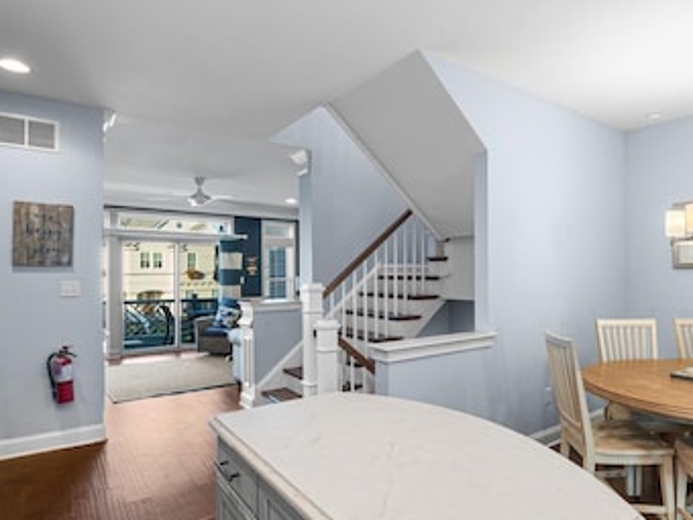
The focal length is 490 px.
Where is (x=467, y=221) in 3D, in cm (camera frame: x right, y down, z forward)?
(114, -35, 437)

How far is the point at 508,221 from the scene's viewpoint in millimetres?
3419

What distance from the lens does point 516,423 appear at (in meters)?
3.41

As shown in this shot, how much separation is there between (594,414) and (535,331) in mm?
1006

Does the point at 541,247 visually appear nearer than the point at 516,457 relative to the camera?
No

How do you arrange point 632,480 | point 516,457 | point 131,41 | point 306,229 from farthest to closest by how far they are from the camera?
point 306,229, point 131,41, point 632,480, point 516,457

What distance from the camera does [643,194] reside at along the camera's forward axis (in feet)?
13.5

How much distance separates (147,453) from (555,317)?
3.27m

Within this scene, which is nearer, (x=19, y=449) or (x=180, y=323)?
(x=19, y=449)

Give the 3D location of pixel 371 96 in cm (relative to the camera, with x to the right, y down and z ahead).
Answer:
(22, -117, 359)

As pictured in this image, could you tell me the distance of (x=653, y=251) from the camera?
4.03 m

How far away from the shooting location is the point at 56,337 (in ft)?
13.2

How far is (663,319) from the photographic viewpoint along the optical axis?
393 cm

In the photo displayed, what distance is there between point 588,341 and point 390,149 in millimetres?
2315

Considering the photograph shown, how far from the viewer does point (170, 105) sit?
160 inches

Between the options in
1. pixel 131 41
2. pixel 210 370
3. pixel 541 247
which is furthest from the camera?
pixel 210 370

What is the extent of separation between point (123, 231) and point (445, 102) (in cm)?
746

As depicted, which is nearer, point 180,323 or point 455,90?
point 455,90

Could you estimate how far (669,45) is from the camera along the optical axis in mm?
2666

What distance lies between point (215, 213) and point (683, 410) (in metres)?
8.93

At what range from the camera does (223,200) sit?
928cm

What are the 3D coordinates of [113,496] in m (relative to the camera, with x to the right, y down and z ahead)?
(-1.36, 1.42, 3.17)

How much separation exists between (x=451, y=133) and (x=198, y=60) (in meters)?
1.68
